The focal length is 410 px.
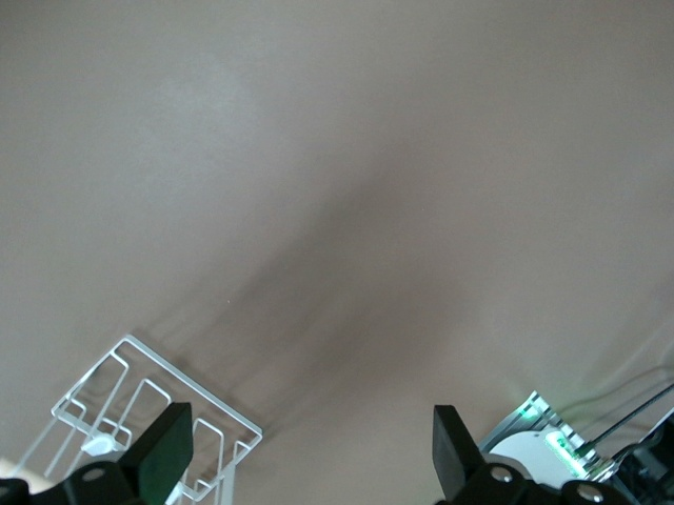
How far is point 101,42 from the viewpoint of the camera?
17.08 inches

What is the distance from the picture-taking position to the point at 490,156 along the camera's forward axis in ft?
1.836

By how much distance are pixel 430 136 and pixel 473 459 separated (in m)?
0.480

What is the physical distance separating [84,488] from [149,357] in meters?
0.473

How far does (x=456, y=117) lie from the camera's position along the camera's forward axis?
537mm

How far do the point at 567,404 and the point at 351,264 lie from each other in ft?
1.552

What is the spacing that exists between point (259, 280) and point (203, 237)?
8.9cm

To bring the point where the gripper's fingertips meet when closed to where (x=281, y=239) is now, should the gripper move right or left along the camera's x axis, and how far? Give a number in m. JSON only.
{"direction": "left", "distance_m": 0.065}

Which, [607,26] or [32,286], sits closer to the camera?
[32,286]

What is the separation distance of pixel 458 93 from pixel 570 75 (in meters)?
0.167

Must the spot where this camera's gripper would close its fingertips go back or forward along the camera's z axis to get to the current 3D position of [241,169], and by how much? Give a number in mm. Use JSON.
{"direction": "forward", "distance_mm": 332}

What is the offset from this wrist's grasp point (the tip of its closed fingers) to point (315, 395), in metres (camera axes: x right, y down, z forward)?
(-0.026, 0.139, 0.429)

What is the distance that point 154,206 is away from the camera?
0.485 meters

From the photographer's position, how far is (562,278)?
634 millimetres

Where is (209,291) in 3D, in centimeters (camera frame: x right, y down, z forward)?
(-16.9, 4.5, 52.4)

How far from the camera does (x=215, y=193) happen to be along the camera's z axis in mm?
496

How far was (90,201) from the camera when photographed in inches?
18.46

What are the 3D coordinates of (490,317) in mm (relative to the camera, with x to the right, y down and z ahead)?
(229, 92, 623)

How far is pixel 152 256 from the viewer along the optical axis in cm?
49.8

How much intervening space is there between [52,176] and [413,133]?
431mm

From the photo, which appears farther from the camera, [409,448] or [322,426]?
[409,448]

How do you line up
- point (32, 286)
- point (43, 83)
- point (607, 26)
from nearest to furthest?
point (43, 83) → point (32, 286) → point (607, 26)

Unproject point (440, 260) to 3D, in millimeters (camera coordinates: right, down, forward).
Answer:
(143, 5, 582)

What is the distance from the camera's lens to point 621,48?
559mm

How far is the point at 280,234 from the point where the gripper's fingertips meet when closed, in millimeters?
379

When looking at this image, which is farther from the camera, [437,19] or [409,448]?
[409,448]

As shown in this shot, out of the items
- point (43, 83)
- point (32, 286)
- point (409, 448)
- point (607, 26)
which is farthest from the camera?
point (409, 448)
